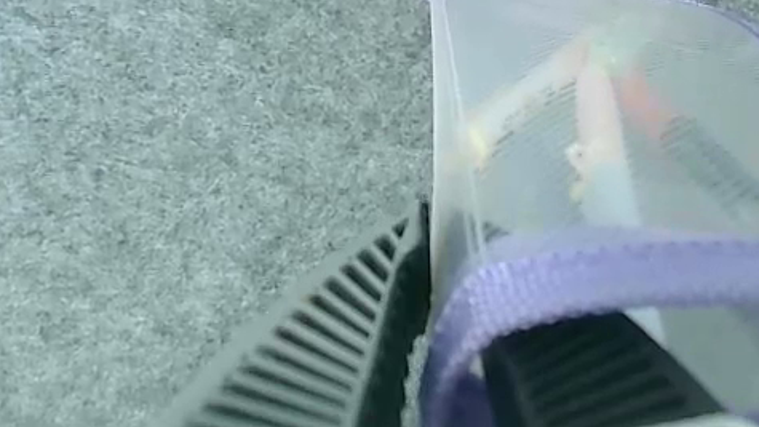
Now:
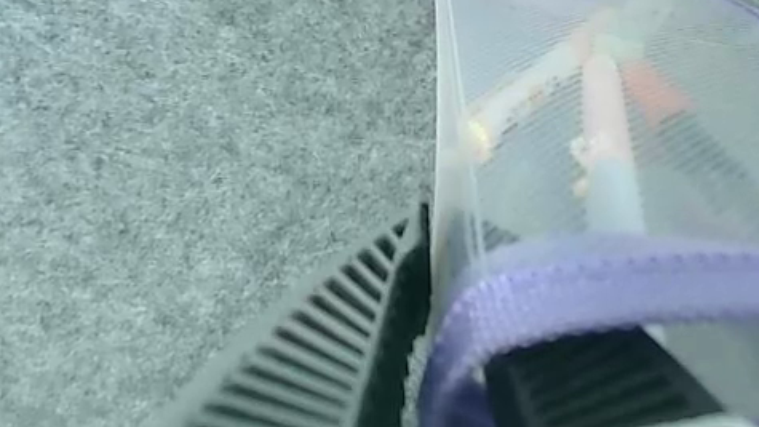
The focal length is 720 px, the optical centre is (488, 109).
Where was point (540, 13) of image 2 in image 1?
[534, 24]
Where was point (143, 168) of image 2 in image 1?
[142, 179]
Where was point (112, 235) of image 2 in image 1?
[111, 246]
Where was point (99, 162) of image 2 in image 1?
[99, 173]
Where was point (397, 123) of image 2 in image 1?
[393, 134]
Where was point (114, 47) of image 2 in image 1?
[114, 59]
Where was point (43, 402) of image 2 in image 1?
[43, 412]
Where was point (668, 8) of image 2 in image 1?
[660, 19]
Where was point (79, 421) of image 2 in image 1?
out of view
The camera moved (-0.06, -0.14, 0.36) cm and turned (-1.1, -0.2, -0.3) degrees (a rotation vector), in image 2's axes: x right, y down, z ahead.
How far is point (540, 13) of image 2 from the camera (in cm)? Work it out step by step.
Same point in image 1: (534, 24)
Lens distortion: small
Corrected for the turn = (534, 24) rotated by (1.1, 0.2, 0.3) degrees = (537, 10)
Parallax in x = 537 - 540 = -3 px, too small to triangulate
Depth ≈ 26.3 cm
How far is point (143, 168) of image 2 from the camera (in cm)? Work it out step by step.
Same point in image 1: (142, 179)
Lens distortion: small
Corrected for the turn = (142, 179) rotated by (1.1, 0.2, 0.3) degrees = (145, 163)
Parallax in y = 163 - 168 = -5 px, too small to triangulate
Depth ≈ 25.2 cm
